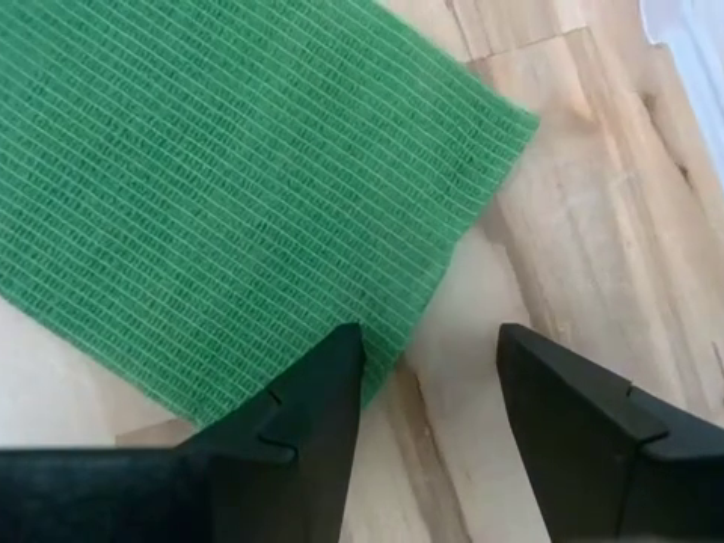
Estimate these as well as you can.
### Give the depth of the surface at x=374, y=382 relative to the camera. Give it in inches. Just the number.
4.3

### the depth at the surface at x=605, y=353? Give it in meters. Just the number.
0.111

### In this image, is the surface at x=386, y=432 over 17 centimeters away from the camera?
no

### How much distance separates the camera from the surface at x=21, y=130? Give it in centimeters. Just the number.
11.0

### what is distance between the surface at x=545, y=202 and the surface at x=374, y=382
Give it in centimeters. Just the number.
5.6

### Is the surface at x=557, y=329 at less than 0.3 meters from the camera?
yes

